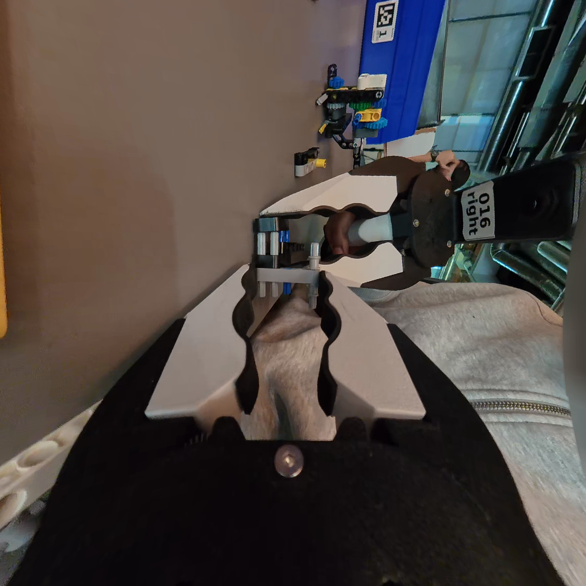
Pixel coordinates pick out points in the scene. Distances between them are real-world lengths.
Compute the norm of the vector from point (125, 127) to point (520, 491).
about 10.7 in

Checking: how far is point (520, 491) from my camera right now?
about 6.2 in

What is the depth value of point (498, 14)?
about 164.7 in

